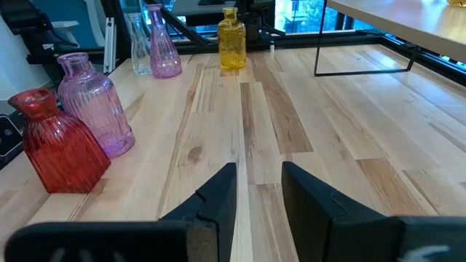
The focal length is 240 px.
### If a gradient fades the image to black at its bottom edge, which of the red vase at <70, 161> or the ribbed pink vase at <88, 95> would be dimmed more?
The red vase.

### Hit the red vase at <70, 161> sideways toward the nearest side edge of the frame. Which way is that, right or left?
Left.

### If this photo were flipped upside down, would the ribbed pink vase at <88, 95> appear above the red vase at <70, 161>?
No.

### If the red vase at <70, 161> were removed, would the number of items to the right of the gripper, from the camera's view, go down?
No.

